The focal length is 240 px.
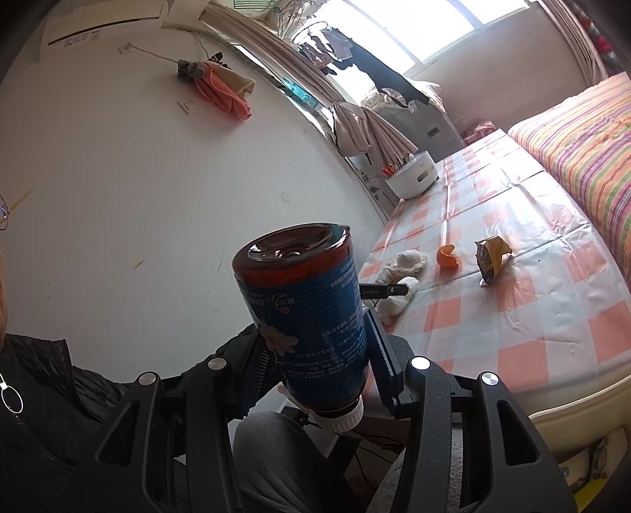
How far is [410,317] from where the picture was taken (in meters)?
0.357

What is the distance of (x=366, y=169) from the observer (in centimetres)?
134.0

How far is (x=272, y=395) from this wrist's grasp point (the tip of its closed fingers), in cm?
55.2

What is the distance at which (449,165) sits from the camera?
2.864 feet

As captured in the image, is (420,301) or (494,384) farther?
(420,301)

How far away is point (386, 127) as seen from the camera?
1.157 m

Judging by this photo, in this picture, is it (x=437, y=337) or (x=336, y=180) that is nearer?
(x=437, y=337)

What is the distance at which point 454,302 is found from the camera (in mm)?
309

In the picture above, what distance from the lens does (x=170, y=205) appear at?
542mm

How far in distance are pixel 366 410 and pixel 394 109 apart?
1657 millimetres

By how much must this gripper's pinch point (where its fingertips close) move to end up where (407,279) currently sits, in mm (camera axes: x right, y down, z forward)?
(159, 1, 279)

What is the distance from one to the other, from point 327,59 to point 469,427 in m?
1.594

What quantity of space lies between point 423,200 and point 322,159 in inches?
20.79

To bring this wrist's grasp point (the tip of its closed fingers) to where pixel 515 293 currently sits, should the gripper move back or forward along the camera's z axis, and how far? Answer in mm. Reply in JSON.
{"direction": "forward", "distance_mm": 99}

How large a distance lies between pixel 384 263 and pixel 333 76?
1615 mm

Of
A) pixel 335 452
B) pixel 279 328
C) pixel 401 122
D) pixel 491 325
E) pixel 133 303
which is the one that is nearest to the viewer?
pixel 279 328

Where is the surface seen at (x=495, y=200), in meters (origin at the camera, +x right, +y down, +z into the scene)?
(0.398, -0.130, 0.421)

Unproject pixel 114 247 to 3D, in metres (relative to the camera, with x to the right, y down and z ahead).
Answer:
(-0.462, -0.026, 0.408)

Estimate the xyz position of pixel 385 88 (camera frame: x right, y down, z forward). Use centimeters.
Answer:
(40.0, -98.7, 112.0)

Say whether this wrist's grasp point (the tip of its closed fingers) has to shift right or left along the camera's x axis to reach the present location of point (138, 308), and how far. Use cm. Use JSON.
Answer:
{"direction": "left", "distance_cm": 38.7}

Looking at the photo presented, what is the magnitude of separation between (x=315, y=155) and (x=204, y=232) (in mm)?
678

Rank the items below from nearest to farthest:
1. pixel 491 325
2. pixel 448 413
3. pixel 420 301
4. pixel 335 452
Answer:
pixel 448 413 < pixel 491 325 < pixel 420 301 < pixel 335 452

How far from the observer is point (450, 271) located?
0.372 m

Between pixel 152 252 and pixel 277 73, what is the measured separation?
3.878ft

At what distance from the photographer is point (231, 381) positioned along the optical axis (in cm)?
6.9

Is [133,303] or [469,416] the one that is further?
[133,303]

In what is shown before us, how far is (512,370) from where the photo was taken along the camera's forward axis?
16.0 cm
